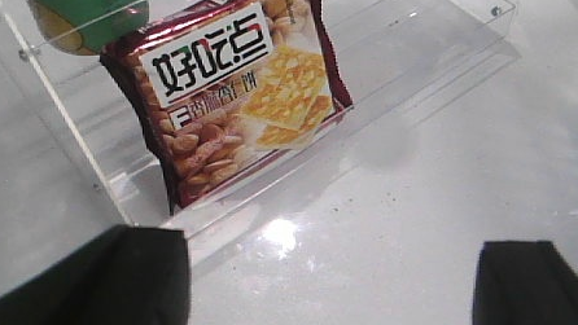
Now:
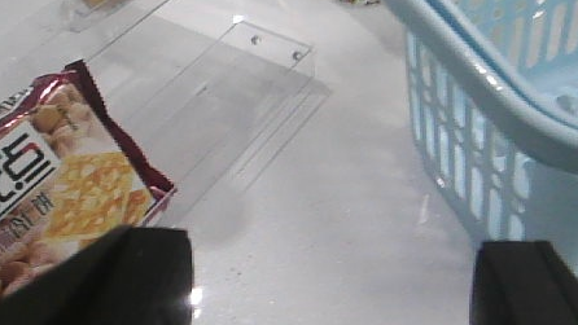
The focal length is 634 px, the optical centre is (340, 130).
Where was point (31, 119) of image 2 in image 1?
[263, 2]
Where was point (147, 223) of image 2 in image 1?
[320, 130]
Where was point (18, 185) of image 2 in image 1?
[236, 58]
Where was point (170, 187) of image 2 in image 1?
[349, 103]
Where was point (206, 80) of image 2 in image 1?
[399, 14]
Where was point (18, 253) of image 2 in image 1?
[218, 118]
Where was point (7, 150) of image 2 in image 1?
[236, 24]
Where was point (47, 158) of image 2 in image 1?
[264, 41]
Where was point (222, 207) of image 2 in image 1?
[390, 135]
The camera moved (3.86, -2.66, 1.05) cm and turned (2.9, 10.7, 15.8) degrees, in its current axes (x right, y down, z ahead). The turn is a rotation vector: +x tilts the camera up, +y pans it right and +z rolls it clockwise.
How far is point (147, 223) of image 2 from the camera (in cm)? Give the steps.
Same point in image 1: (320, 130)
Lens distortion: small
Corrected for the turn = (320, 130) rotated by (-2.9, -10.7, -15.8) degrees = (206, 184)
Parallax in x = 206 − 147 = 59 px
Pixels from centre = 206 − 340 = -134 px
Depth = (focal length × move right − pixels from centre × move ahead) / parallax = (634 × 3.86 − (-134) × 1.05) / 59 = (2447.24 − (-140.7)) / 59 = 2587.94 / 59 = 43.9 cm
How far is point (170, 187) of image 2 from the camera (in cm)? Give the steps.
Same point in image 1: (349, 103)
Lens distortion: small
Corrected for the turn = (349, 103) rotated by (-2.9, -10.7, -15.8) degrees = (228, 150)
Parallax in x = 228 − 170 = 58 px
Pixels from centre = 228 − 340 = -112 px
Depth = (focal length × move right − pixels from centre × move ahead) / parallax = (634 × 3.86 − (-112) × 1.05) / 58 = (2447.24 − (-117.6)) / 58 = 2564.84 / 58 = 44.2 cm
